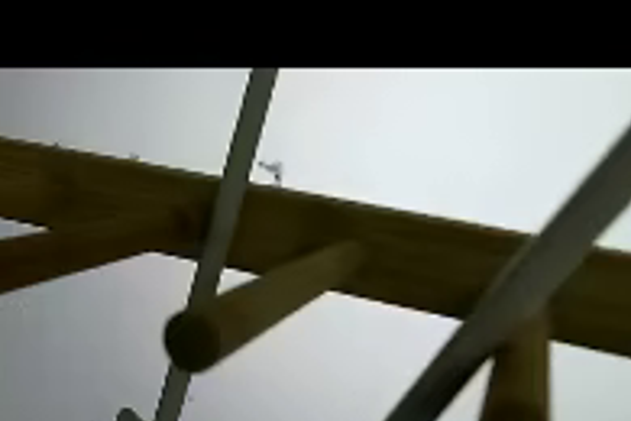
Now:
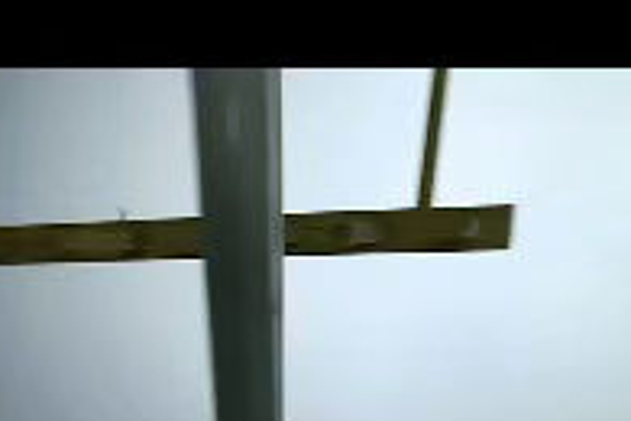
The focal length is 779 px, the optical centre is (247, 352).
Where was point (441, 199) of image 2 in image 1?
out of view
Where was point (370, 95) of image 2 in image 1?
out of view
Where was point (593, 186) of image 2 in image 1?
out of view
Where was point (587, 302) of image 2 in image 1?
out of view
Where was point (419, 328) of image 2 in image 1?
out of view
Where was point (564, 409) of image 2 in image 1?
out of view
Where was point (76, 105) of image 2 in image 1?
out of view
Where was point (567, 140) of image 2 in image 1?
out of view
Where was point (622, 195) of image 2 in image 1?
out of view
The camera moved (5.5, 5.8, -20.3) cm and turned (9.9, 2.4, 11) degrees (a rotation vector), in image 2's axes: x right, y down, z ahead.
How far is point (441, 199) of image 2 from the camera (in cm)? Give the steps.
Match in image 1: out of view, so can't triangulate
Depth by eye ≈ 37.0 cm
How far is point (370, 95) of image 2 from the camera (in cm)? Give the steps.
Match in image 1: out of view, so can't triangulate
Depth by eye ≈ 37.8 cm
